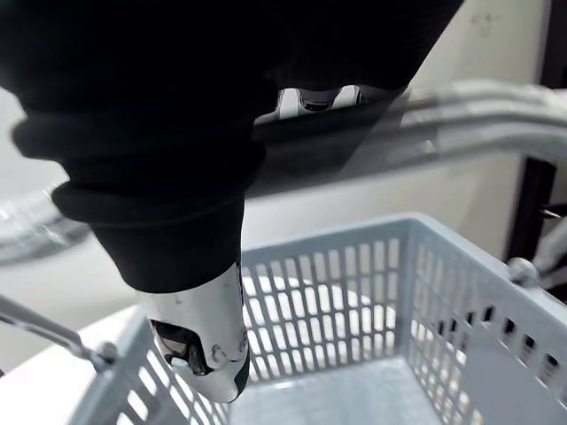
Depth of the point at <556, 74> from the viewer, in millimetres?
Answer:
462
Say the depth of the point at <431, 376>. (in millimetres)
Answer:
267
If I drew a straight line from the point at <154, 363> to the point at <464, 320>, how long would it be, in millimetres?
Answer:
248
